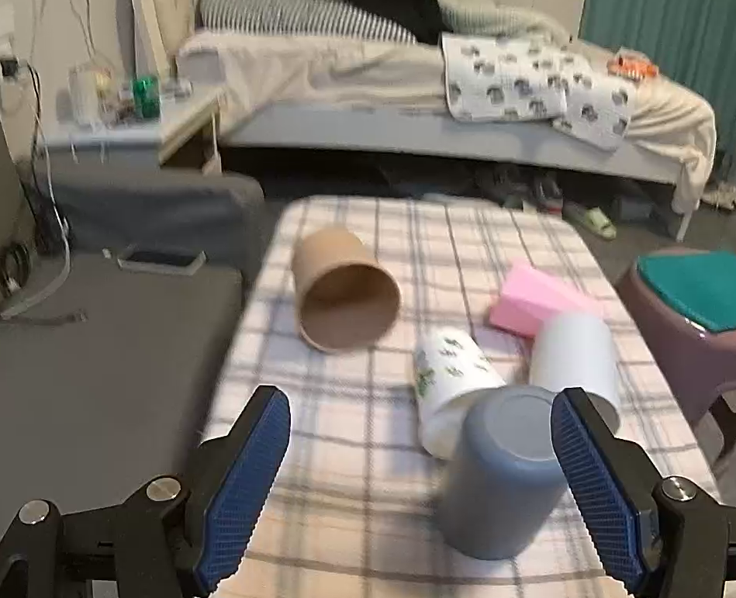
Is the brown paper cup at pixel (344,299) more distant from the camera than 0.76 metres? Return JSON.
Answer: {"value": false}
Based on this photo, what's the distance between the teal seat at pixel (708,316) and the grey cup at pixel (498,475) (m)? Return JSON.
Answer: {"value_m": 0.520}
Of the plain white cup at pixel (577,362) and the grey sofa at pixel (49,362), which has the smaller depth? Return JSON.
Answer: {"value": "plain white cup"}
What's the range from the camera to the teal seat at pixel (708,316) (m)? Return JSON.
Answer: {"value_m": 0.537}
Roughly how far is the pink block at pixel (541,308) from the plain white cup at pixel (577,362) in the actual scene (m)? Return JSON.
Answer: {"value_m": 0.091}
If I'm looking through this camera, how far away is the bed at pixel (437,74) (m)? Return JSON.
Answer: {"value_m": 1.396}
Work out how far the pink block at pixel (541,308) is from the camera's viewpoint. Use m. Return JSON.
Answer: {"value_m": 0.397}
Can you estimate how far the brown paper cup at pixel (344,299) is from the grey sofa at pixel (49,362) (m)? Return JSON.
Answer: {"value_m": 0.511}
